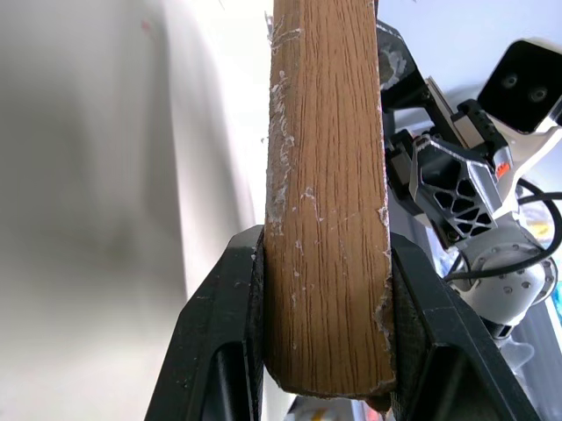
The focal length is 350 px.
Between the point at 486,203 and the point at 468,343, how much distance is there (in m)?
0.13

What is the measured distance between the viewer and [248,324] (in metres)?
0.06

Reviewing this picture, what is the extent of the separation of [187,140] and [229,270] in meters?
0.16

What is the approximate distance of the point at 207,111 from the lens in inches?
10.04

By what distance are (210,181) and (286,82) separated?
0.16m

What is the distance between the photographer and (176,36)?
221mm

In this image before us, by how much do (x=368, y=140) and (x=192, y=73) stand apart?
7.51 inches

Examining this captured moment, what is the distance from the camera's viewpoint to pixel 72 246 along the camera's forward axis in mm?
115

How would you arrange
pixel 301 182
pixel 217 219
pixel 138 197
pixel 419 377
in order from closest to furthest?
pixel 419 377 < pixel 301 182 < pixel 138 197 < pixel 217 219

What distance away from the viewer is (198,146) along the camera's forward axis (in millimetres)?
229

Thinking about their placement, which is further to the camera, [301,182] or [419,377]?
[301,182]

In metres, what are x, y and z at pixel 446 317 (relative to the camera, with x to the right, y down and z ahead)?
(0.029, 0.019, 0.060)

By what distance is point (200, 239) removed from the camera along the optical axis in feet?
0.68

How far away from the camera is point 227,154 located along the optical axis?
11.26 inches

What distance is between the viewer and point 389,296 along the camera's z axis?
7.1 cm

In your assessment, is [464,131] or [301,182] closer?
[301,182]

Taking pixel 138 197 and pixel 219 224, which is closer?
pixel 138 197

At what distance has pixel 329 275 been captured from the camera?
7.3 cm

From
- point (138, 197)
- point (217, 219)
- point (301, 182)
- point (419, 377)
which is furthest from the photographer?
point (217, 219)

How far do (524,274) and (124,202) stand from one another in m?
0.26

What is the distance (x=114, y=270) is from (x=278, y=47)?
99 mm

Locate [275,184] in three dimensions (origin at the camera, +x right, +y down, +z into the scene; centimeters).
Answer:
(-0.1, -0.6, 8.3)

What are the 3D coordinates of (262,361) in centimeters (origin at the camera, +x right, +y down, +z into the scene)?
(-0.4, 3.1, 7.2)
